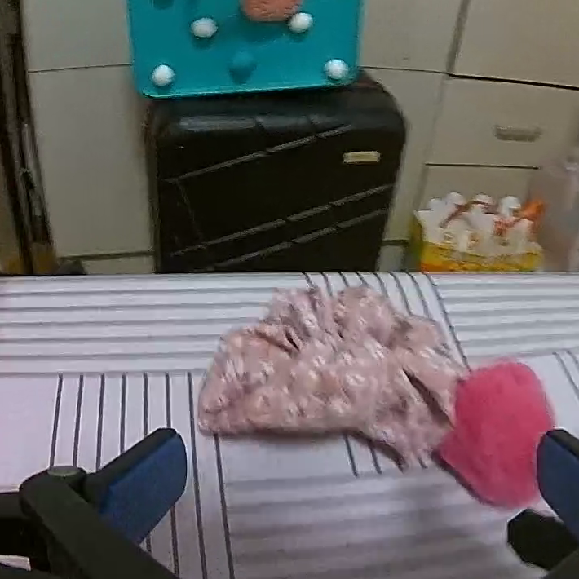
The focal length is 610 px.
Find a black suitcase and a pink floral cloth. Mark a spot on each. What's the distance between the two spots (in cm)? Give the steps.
Black suitcase: pixel (262, 179), depth ≈ 77.4 cm
Pink floral cloth: pixel (325, 363), depth ≈ 21.3 cm
Gap across the image ≈ 20.5 cm
Depth gap = 77.4 - 21.3 = 56.1 cm
Distance = √(gap across the image² + depth gap²) = √(20.5² + 56.1²) = 59.7 cm
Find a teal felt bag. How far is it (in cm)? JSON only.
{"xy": [239, 2], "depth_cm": 65.7}
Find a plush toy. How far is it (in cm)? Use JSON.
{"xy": [502, 411], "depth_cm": 23.3}
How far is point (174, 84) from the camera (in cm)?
70.7
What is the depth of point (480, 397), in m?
0.238
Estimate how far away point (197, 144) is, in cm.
72.0
